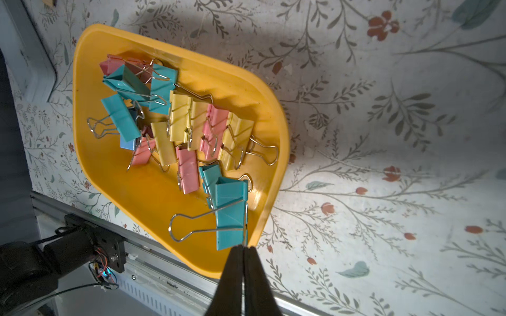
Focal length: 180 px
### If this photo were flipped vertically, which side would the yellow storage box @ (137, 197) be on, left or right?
Left

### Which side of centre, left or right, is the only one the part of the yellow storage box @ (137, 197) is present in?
Left

